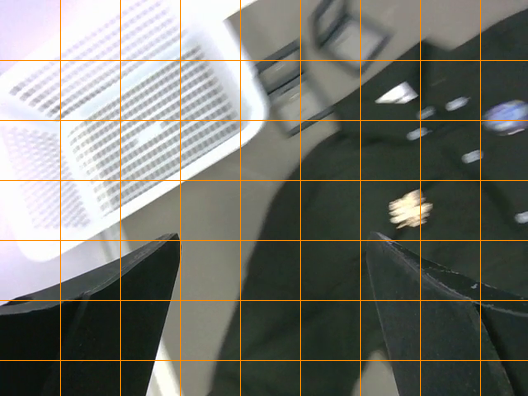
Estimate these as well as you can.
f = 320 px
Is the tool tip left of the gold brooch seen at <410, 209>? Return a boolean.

True

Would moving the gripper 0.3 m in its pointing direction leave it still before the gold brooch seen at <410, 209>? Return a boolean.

False

